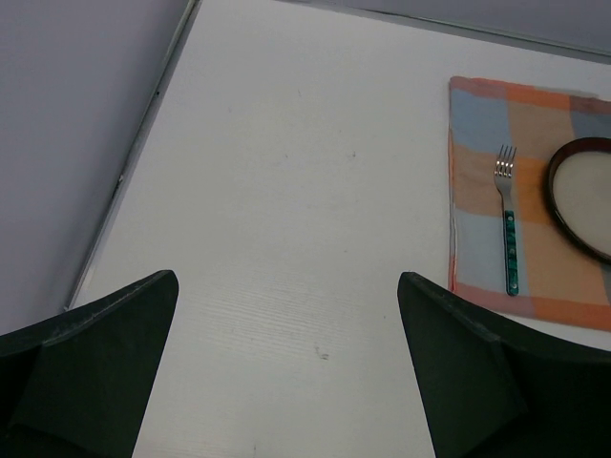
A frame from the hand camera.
1. What's the camera depth reading for the spot at (x=14, y=50) in centimetres?
32.9 centimetres
2. Please report the distance between the lens and the spot at (x=250, y=86). Give it in centimetres.
55.3 centimetres
3. What distance separates the spot at (x=242, y=370) from the camera in centimetres?
41.2 centimetres
4. Need to know the nearer one: the spot at (x=328, y=65) or the spot at (x=375, y=196).
The spot at (x=375, y=196)
